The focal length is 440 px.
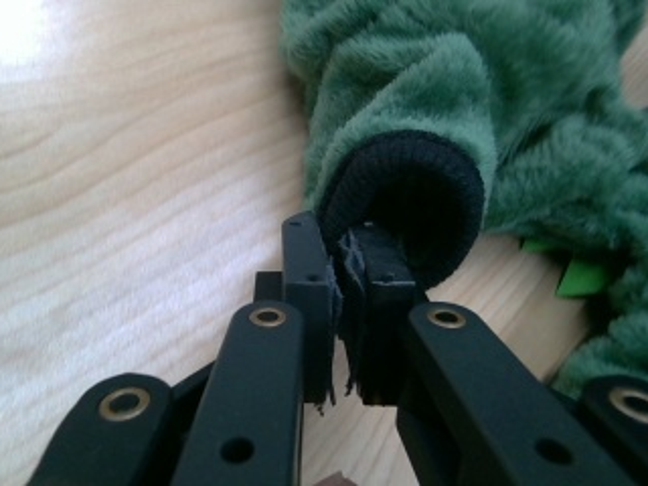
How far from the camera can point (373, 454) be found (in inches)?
4.36

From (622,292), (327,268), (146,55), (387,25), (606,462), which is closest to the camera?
(606,462)

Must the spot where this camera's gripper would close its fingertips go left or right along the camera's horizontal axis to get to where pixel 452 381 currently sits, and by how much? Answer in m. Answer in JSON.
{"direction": "right", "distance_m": 0.017}

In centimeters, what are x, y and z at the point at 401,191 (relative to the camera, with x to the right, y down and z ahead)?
(1.7, -1.2, 10.1)

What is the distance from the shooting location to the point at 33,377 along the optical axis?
8.7cm

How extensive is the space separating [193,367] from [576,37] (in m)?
0.139

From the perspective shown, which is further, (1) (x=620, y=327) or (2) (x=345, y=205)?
(1) (x=620, y=327)

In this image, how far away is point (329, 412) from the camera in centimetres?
11.1

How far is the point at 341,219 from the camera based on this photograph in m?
0.099

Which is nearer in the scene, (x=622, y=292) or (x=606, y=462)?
(x=606, y=462)

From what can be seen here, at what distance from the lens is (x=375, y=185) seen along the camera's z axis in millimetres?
95

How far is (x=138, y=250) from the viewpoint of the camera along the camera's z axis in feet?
0.357

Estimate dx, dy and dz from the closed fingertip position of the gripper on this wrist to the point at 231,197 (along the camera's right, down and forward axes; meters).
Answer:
(-0.027, -0.015, 0.016)

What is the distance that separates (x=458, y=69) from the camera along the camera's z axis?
9.9 centimetres

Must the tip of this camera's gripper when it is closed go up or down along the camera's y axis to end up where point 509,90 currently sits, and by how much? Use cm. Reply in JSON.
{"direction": "up", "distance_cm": 4.7}

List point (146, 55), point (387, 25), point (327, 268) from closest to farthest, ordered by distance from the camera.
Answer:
point (327, 268)
point (387, 25)
point (146, 55)

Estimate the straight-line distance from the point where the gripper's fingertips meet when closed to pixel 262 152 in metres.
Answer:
0.047

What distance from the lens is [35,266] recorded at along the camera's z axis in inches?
3.80

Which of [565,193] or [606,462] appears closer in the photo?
[606,462]

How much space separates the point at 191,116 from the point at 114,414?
0.340 ft

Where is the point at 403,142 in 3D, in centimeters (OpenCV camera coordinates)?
(1.6, -2.1, 9.2)

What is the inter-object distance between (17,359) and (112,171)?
53 mm

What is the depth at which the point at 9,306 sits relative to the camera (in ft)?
0.297

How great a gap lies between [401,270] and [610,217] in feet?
0.389

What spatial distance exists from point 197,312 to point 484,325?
0.222 feet

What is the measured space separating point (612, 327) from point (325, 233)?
0.354 ft

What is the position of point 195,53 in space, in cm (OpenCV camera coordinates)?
(-4.5, -6.6, 14.9)
